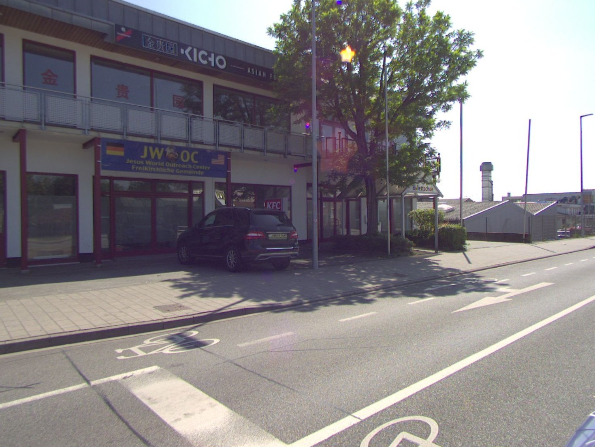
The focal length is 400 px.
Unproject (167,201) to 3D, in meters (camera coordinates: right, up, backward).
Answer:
(-5.00, 0.82, -15.31)

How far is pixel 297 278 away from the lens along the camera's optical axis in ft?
33.7

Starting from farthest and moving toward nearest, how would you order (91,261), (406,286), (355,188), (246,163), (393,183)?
(355,188)
(246,163)
(393,183)
(91,261)
(406,286)

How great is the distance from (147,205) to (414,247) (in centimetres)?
1181

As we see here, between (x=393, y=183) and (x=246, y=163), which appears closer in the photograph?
(x=393, y=183)

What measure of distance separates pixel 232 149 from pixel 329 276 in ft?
22.8

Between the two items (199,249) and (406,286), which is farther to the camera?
(199,249)

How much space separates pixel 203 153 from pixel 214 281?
6.50 metres

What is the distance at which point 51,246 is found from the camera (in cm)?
1269

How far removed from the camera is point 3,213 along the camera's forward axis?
38.5 ft

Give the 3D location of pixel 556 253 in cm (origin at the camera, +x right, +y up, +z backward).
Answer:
(1161, -127, -1863)

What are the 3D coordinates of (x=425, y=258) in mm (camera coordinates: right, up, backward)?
(4663, -1244, -14975)

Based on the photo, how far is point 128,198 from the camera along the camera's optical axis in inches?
563

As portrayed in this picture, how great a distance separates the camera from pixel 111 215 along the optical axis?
13837 mm

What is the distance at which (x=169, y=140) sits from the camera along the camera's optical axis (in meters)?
13.5

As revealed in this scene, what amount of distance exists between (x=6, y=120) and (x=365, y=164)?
12585 millimetres

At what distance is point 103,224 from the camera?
541 inches

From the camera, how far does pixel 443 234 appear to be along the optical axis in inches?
744

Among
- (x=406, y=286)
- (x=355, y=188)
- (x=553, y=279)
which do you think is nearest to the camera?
(x=406, y=286)

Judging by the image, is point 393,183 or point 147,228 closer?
point 147,228

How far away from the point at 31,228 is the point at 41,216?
1.50 feet

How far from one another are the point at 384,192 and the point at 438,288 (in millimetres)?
8528

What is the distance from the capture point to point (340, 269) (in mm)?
12008
